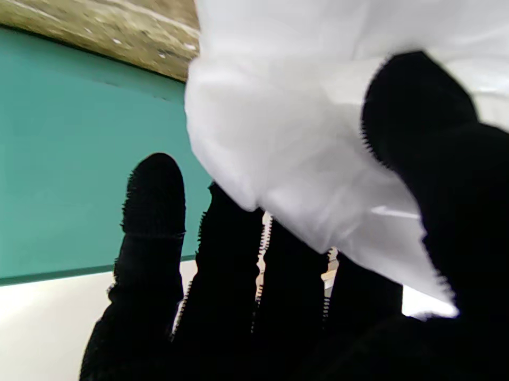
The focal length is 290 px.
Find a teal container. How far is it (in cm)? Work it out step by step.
Location: (59, 114)
Edge pixels: (77, 50), (77, 274)
Apparent span = 274 − 50 = 224 px
Real span ≈ 14.6 cm
Depth = focal length × real span ÷ apparent span = 290 × 14.6 ÷ 224 = 18.9 cm
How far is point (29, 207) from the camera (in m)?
0.175
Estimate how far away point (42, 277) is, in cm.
18.3
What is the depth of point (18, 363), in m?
0.502
